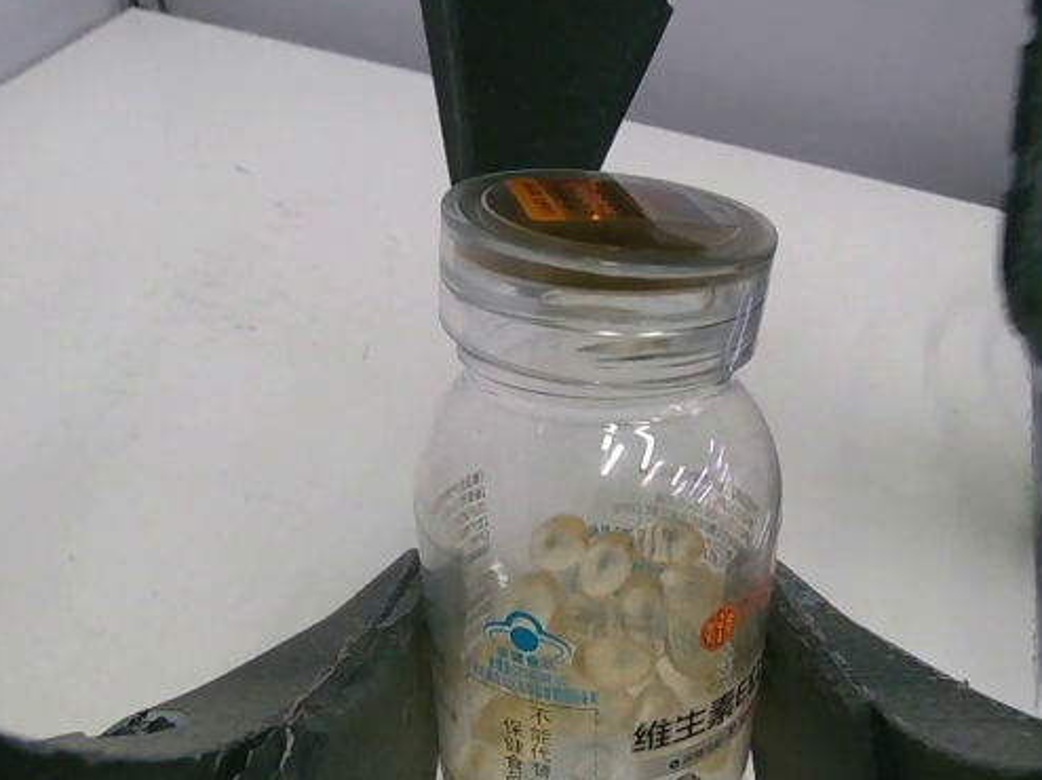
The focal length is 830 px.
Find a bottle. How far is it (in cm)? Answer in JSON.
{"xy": [602, 696], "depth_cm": 10.2}
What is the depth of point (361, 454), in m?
0.392
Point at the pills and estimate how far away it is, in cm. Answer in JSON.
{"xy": [595, 587], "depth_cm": 9.6}
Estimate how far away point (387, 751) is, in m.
0.101
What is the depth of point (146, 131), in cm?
54.8
